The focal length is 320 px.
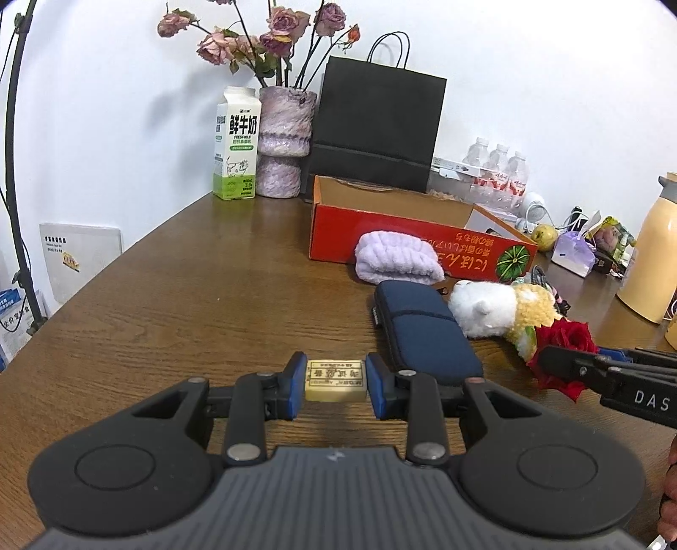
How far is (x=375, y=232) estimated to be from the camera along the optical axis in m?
0.358

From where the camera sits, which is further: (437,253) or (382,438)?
(437,253)

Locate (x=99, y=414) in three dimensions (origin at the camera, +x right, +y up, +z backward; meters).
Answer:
(-0.148, -0.083, -0.142)

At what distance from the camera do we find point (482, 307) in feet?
0.849

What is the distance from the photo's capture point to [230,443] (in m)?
0.061

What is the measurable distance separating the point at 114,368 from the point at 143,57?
844 mm

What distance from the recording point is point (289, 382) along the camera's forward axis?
0.342 ft

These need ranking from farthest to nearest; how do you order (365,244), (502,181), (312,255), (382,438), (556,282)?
1. (502,181)
2. (556,282)
3. (312,255)
4. (365,244)
5. (382,438)

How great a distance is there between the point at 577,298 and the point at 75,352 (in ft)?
2.229

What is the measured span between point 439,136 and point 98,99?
961mm

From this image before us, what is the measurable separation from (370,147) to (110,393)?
2.014ft

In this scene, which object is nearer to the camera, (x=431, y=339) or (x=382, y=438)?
(x=382, y=438)

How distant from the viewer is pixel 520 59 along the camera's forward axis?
58.1 centimetres

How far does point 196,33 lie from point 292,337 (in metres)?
0.802

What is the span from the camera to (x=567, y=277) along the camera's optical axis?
533 millimetres

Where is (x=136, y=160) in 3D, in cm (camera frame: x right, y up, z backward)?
(-55.2, 33.4, -69.4)

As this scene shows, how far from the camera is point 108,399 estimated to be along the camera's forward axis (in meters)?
0.155

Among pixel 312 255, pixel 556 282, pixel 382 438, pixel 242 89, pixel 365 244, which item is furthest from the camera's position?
pixel 242 89

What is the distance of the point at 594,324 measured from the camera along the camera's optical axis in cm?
35.7

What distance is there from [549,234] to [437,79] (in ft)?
1.435

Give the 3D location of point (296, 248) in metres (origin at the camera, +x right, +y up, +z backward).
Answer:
(-0.055, 0.045, -0.421)

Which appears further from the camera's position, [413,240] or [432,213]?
[432,213]

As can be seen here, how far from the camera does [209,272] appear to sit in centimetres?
32.5
